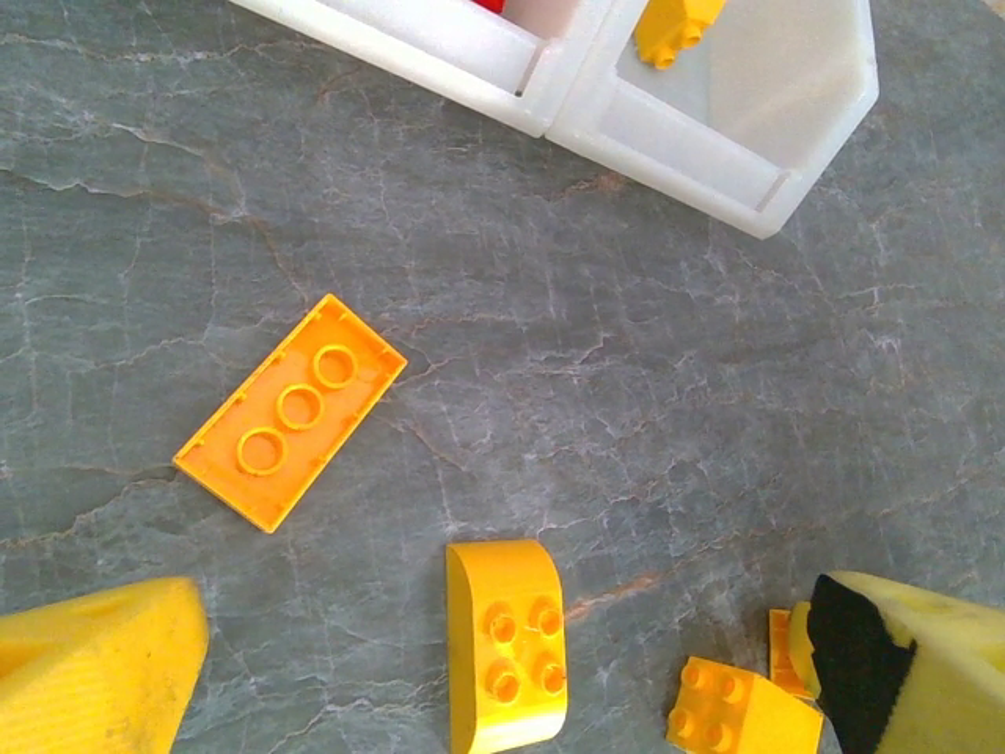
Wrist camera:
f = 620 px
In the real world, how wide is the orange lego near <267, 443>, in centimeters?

About 3.1 centimeters, judging by the image.

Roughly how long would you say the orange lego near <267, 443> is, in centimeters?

Roughly 6.3 centimeters at its longest.

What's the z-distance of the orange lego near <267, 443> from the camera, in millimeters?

It's about 170 millimeters away.

